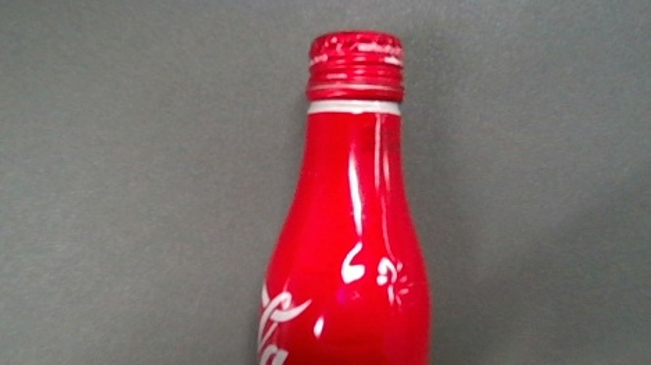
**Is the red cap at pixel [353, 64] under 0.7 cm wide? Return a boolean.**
False

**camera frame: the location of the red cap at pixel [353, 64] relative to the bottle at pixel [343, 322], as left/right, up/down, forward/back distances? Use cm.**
right 0.3; up 6.9; forward 0.5

